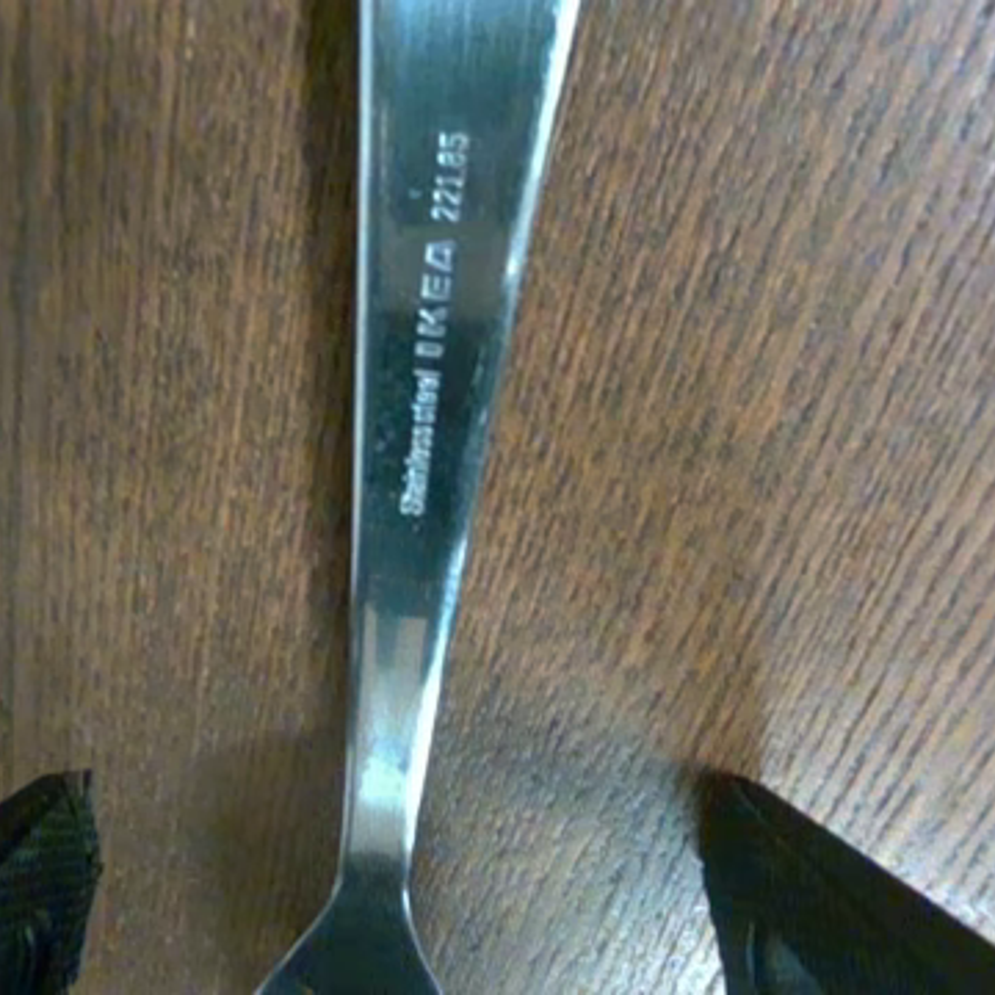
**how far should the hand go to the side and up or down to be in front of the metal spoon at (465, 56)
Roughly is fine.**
Right 0.01 metres / up 0.07 metres

